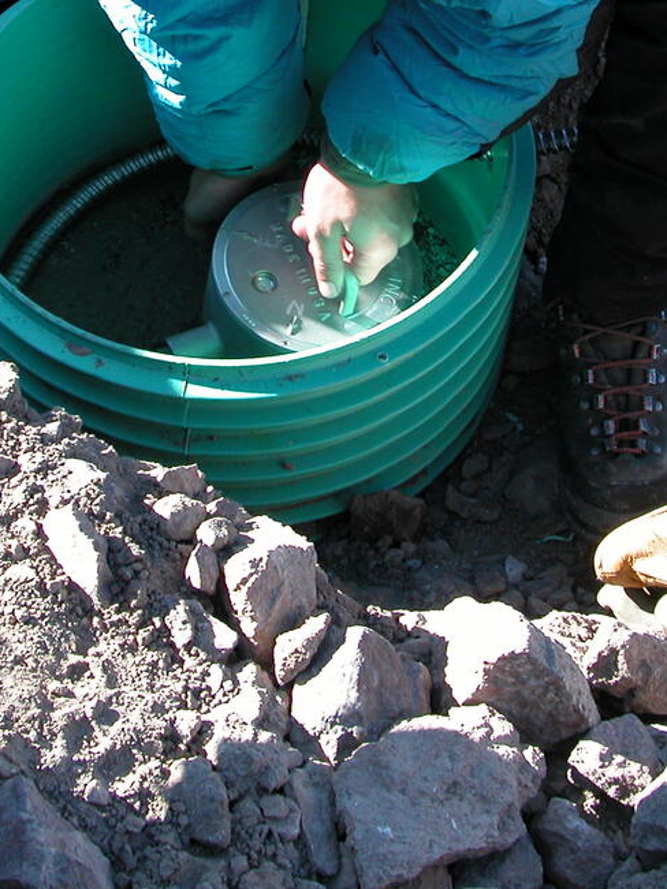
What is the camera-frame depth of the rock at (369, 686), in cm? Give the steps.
Edge pixels: (297, 728), (418, 662)
Actual size across the view ≈ 10.0 cm
Size in pixels = √((418 − 297)² + (728 − 662)²) = 138 px
Focal length ≈ 1840 px
Distance from the camera = focal length × actual size ÷ size in pixels = 1840 × 10.0 ÷ 138 = 133.3 cm
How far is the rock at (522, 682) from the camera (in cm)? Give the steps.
Edge pixels: (425, 625), (599, 715)
Actual size across the view ≈ 15.6 cm
Size in pixels = √((599 − 425)² + (715 − 625)²) = 196 px
Distance from the camera = focal length × actual size ÷ size in pixels = 1840 × 15.6 ÷ 196 = 146.4 cm
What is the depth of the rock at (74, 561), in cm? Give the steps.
Edge pixels: (50, 509), (111, 600)
Actual size across the view ≈ 8.5 cm
Size in pixels = √((111 − 50)² + (600 − 509)²) = 110 px
Distance from the camera = focal length × actual size ÷ size in pixels = 1840 × 8.5 ÷ 110 = 142.2 cm
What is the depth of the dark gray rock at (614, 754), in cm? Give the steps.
Edge pixels: (635, 715), (578, 785)
Actual size across the view ≈ 6.7 cm
Size in pixels = √((635 − 578)² + (785 − 715)²) = 90 px
Distance from the camera = focal length × actual size ÷ size in pixels = 1840 × 6.7 ÷ 90 = 137.0 cm
